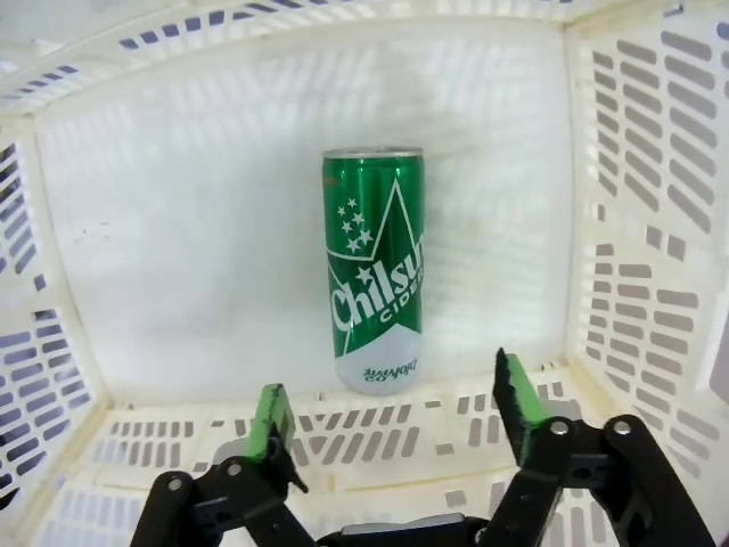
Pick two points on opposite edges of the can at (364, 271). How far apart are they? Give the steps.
True size ≈ 4.9 cm
Opposite edges: (329, 273), (423, 269)
Size in pixels = √((423 − 329)² + (273 − 269)²) = 94 px
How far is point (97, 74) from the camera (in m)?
0.181
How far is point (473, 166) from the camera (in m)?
0.232
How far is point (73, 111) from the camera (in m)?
0.206
